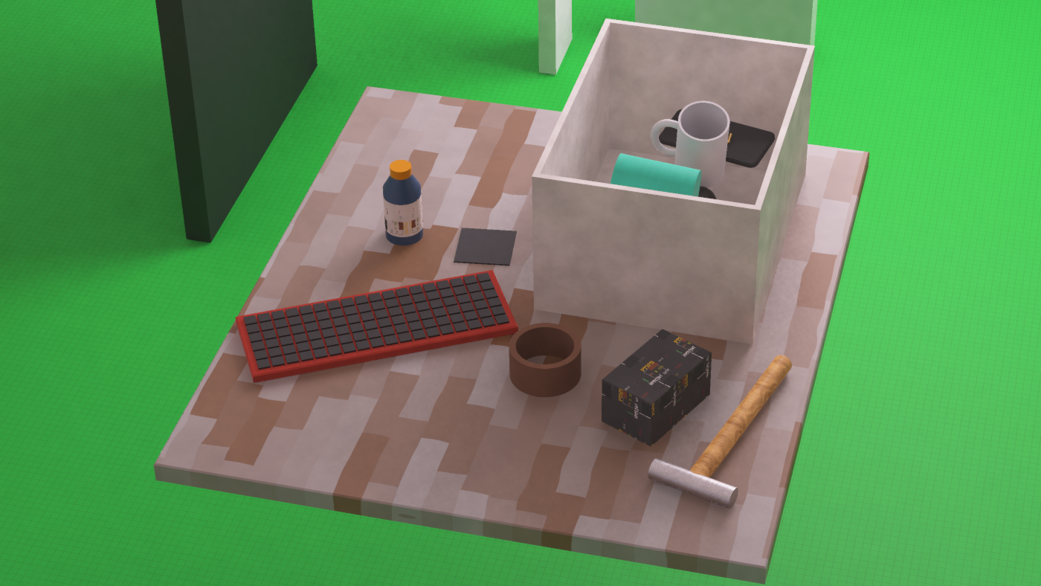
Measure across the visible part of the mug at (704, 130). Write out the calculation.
Actual size ≈ 10.0 cm
Edge pixels: (677, 164), (723, 108)
Apparent size = √((723 − 677)² + (164 − 108)²) = 72 px
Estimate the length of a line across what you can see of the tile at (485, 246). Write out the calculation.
Actual size ≈ 7.7 cm
Edge pixels: (457, 245), (512, 248)
Apparent size = √((512 − 457)² + (248 − 245)²) = 55 px
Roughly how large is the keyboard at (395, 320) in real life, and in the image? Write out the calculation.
Actual size ≈ 35.6 cm
Edge pixels: (244, 349), (505, 300)
Apparent size = √((505 − 244)² + (349 − 300)²) = 266 px
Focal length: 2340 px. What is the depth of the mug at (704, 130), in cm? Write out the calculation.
Depth = focal length × actual size / apparent size = 2340 × 10.0 / 72 = 325.0 cm
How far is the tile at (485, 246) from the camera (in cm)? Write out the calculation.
Depth = focal length × actual size / apparent size = 2340 × 7.7 / 55 = 327.6 cm
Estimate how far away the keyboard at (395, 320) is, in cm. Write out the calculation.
Depth = focal length × actual size / apparent size = 2340 × 35.6 / 266 = 313.2 cm
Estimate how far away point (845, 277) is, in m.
4.27
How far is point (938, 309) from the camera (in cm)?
418.7
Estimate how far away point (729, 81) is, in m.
3.33
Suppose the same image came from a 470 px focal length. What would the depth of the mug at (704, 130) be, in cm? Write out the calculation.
Depth = focal length × actual size / apparent size = 470 × 10.0 / 72 = 65.3 cm
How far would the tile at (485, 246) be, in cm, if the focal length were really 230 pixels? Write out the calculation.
Depth = focal length × actual size / apparent size = 230 × 7.7 / 55 = 32.2 cm
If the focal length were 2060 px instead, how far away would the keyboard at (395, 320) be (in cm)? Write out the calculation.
Depth = focal length × actual size / apparent size = 2060 × 35.6 / 266 = 275.7 cm
